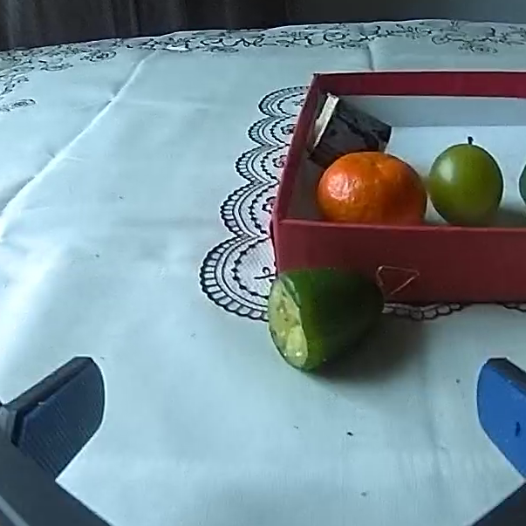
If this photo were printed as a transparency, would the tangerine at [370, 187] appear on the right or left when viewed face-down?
left
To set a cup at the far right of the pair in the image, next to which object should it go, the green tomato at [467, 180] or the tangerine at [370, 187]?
the green tomato
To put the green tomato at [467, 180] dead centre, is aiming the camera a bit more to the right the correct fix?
yes
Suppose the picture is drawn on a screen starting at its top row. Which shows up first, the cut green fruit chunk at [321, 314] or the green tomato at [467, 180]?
the green tomato
